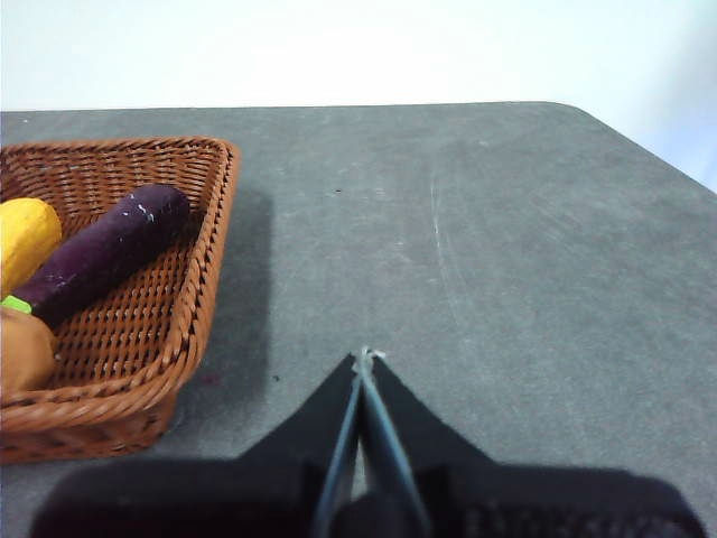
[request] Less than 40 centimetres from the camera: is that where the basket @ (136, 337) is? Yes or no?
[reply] Yes
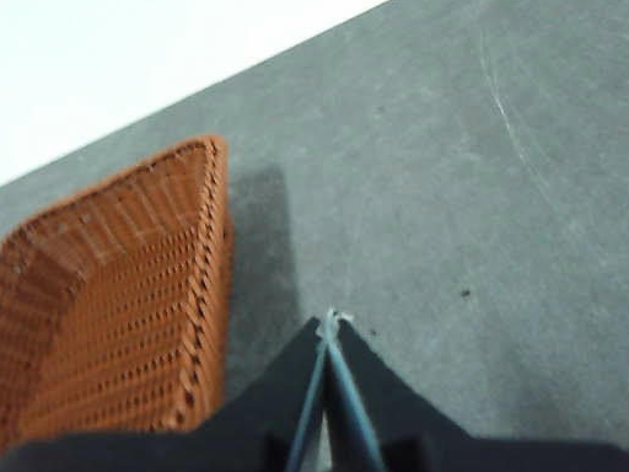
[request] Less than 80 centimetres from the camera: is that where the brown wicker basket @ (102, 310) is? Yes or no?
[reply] Yes
